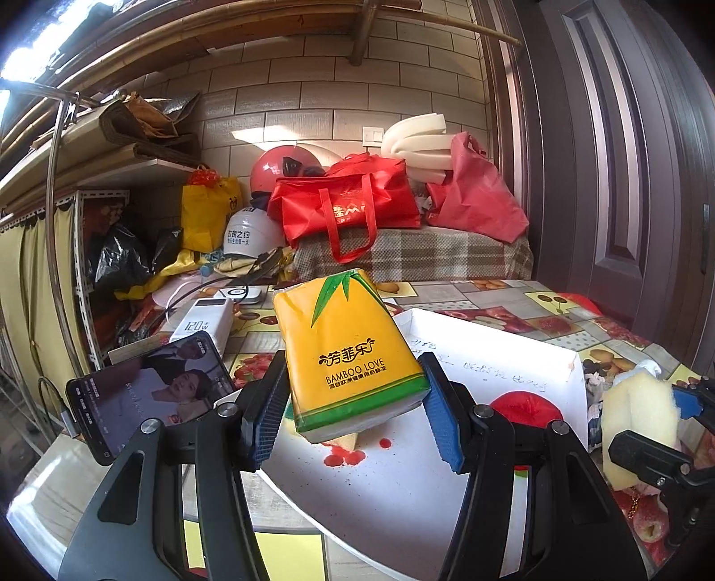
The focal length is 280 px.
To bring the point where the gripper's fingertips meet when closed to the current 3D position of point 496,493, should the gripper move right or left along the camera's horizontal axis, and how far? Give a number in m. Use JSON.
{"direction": "right", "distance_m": 0.033}

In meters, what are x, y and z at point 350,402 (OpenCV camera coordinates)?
(-0.001, 0.038, 0.091)

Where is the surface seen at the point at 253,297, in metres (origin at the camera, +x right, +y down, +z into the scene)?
(-0.193, 0.010, 0.506)

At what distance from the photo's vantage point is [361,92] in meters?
0.902

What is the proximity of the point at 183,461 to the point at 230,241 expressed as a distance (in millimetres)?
831

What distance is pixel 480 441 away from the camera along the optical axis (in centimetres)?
6.6

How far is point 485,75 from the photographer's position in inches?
33.64

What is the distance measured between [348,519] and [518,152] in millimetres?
1081

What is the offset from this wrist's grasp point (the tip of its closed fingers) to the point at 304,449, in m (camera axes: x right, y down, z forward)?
(-0.039, 0.088, 0.059)

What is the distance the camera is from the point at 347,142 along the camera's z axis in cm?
96.0

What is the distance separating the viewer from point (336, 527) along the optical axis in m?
0.125

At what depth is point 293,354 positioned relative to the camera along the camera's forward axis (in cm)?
10.4

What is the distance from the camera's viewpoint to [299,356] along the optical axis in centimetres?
10.3

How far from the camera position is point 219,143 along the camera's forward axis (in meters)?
0.904

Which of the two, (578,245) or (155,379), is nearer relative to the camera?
(155,379)

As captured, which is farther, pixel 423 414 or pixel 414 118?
pixel 414 118

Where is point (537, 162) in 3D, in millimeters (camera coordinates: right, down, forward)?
(615, -438, 694)

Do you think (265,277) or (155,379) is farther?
(265,277)

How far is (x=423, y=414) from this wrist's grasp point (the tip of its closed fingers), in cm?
14.4

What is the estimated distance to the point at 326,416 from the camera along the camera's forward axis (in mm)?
88

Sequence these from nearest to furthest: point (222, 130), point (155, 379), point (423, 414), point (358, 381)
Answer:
1. point (358, 381)
2. point (155, 379)
3. point (423, 414)
4. point (222, 130)

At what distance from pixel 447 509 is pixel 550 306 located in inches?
20.96

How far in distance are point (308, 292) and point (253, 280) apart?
647mm

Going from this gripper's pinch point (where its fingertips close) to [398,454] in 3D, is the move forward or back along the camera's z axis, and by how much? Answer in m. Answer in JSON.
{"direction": "forward", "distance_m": 0.056}

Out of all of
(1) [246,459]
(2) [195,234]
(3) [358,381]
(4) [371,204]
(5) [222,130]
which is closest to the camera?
(1) [246,459]

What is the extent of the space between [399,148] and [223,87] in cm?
81.7

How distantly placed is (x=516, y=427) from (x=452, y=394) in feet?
0.085
